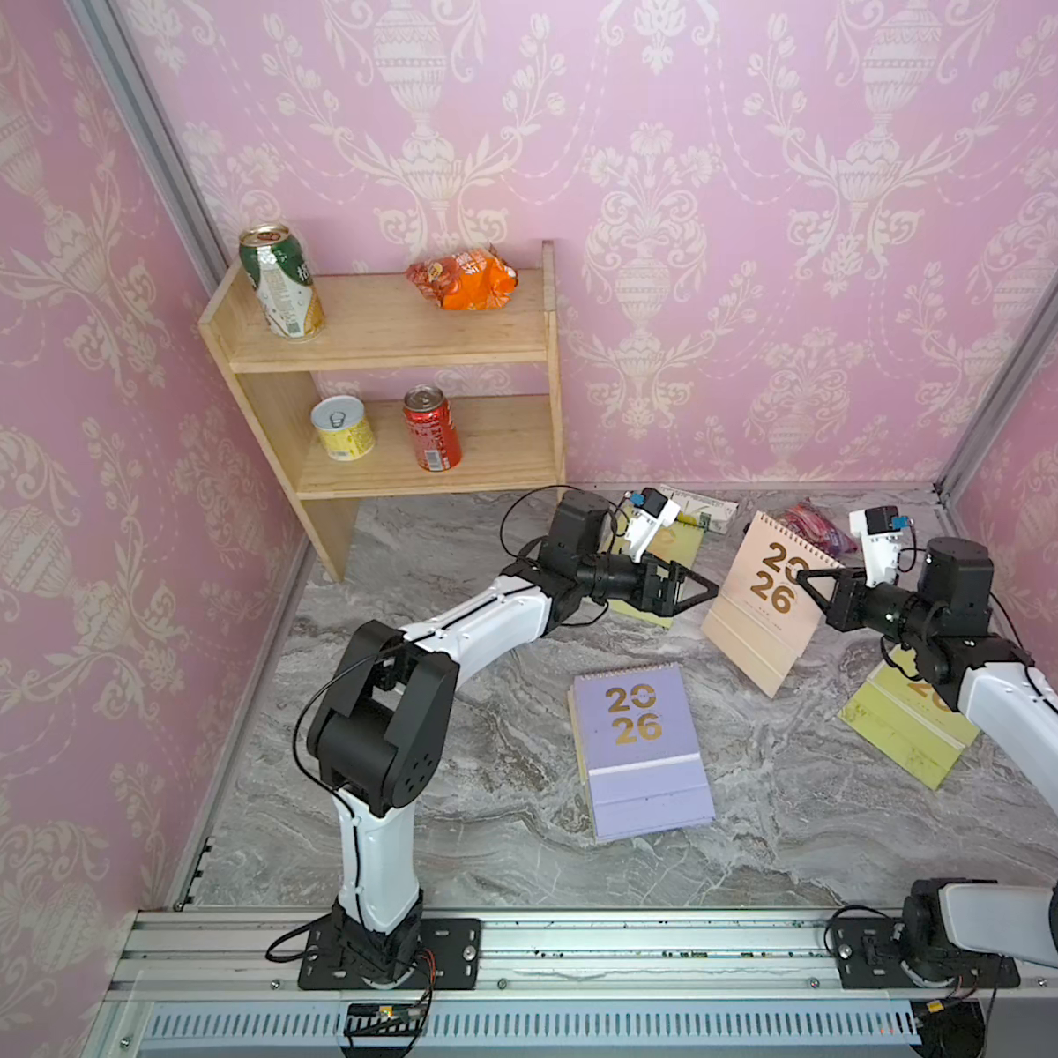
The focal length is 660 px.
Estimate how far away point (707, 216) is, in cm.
87.7
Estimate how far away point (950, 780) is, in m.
0.880
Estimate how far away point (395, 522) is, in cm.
118.5
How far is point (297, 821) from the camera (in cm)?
85.4
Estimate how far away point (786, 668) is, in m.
0.880
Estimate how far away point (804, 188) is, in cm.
84.9
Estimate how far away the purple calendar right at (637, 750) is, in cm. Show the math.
Physical size ~ 16.4 cm
Edges: (576, 760), (698, 741)
Size in pixels = sqrt((698 - 576)**2 + (760 - 741)**2) = 123 px
Depth = focal length * physical size / size in pixels = 660 * 16.4 / 123 = 88.0 cm
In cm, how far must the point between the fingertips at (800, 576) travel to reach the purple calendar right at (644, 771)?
32.5
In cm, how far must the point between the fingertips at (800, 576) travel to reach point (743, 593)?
9.0
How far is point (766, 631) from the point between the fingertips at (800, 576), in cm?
9.3
